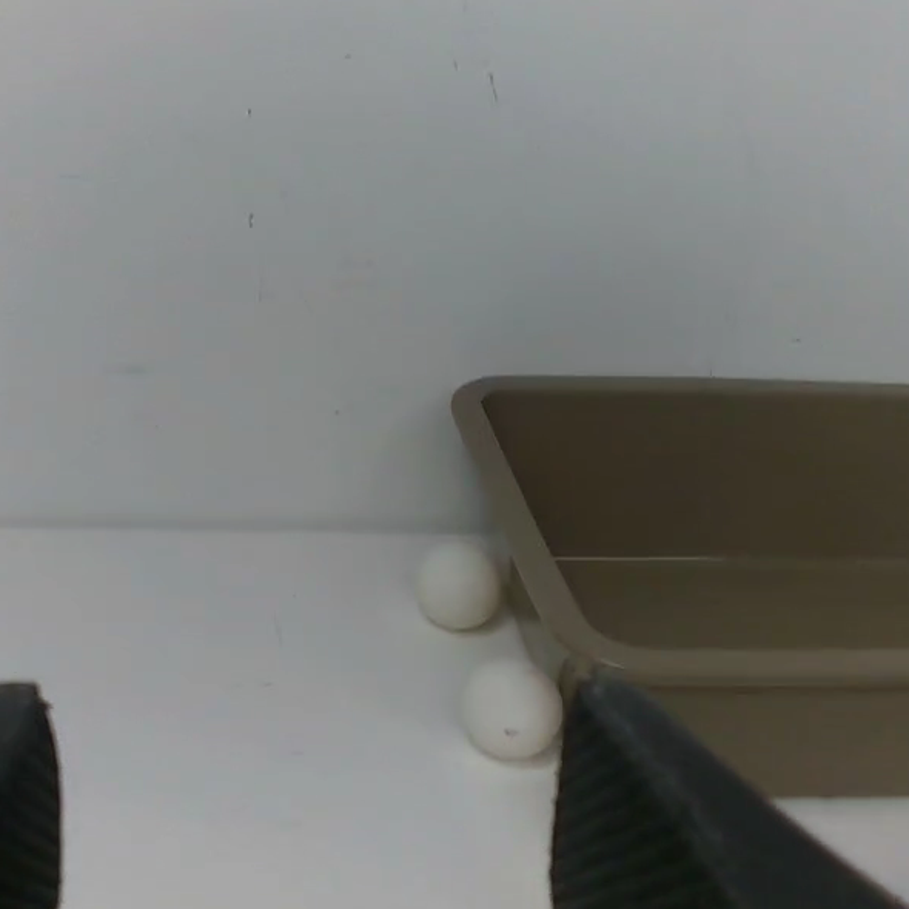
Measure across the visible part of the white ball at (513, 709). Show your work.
Actual span ≈ 3.9 cm
Endpoints: (513, 658), (513, 758)
Span in the image = 758 - 658 = 100 px
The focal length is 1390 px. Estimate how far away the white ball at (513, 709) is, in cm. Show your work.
Depth = focal length × actual span / span in the image = 1390 × 3.9 / 100 = 54.2 cm
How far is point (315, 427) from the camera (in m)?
0.693
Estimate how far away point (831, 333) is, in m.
0.692
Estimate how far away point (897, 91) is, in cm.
63.2
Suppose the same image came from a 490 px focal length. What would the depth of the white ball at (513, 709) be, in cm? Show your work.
Depth = focal length × actual span / span in the image = 490 × 3.9 / 100 = 19.1 cm
